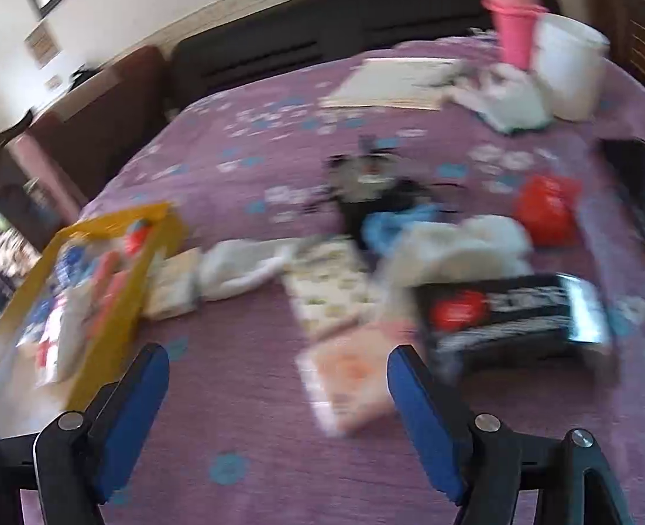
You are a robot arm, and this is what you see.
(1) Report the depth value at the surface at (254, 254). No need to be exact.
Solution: Roughly 29 centimeters.
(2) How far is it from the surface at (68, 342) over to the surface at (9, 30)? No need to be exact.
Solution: Roughly 292 centimeters.
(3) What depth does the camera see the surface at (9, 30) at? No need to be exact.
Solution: Roughly 143 centimeters.
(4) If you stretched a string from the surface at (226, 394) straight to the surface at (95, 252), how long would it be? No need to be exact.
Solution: Roughly 31 centimeters.
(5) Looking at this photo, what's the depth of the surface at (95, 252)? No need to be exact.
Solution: Roughly 40 centimeters.
